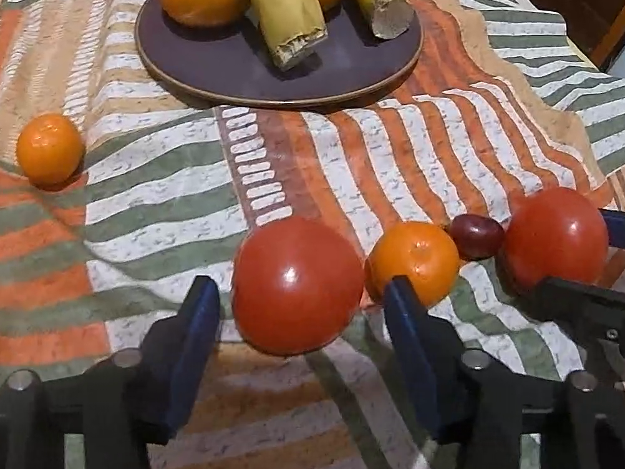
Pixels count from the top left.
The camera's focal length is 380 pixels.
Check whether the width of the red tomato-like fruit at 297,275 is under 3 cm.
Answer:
No
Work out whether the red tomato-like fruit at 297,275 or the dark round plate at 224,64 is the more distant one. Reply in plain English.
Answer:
Of the red tomato-like fruit at 297,275 and the dark round plate at 224,64, the one sitting further away is the dark round plate.
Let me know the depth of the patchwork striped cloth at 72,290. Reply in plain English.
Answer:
The distance from the camera to the patchwork striped cloth at 72,290 is 12.8 cm.
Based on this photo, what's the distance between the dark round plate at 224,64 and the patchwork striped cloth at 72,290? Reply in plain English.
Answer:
The distance from the dark round plate at 224,64 to the patchwork striped cloth at 72,290 is 15.1 cm.
